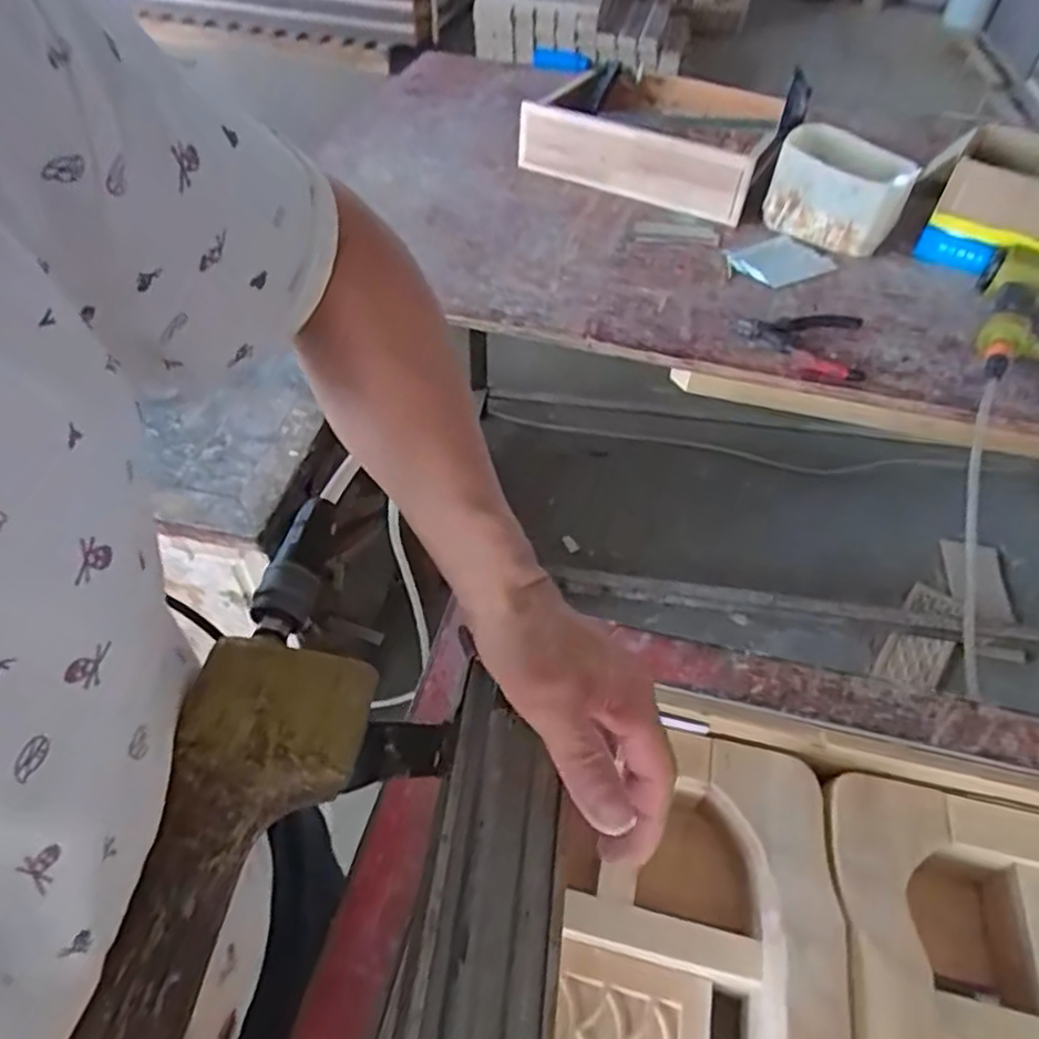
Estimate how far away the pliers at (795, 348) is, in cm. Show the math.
Edges: (737, 330), (862, 324)
Real size parallel to the image plane ≈ 15.5 cm
Size in the image = √((862 - 737)² + (330 - 324)²) = 125 px
Focal length ≈ 710 px
Distance from the camera = focal length × real size / size in the image = 710 × 15.5 / 125 = 88.0 cm
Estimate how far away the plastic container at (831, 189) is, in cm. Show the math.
Edges: (774, 167), (900, 216)
Real size parallel to the image plane ≈ 19.5 cm
Size in the image = √((900 - 774)² + (216 - 167)²) = 135 px
Distance from the camera = focal length × real size / size in the image = 710 × 19.5 / 135 = 102.6 cm
